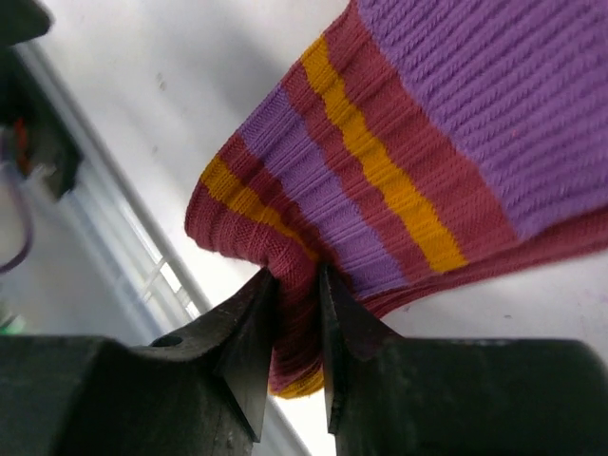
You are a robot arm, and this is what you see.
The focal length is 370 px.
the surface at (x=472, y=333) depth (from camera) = 133 mm
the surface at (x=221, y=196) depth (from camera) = 131 mm
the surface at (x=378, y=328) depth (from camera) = 84 mm
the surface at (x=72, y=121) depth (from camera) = 265 mm
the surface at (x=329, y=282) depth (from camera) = 118 mm
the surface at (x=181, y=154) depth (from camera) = 203 mm
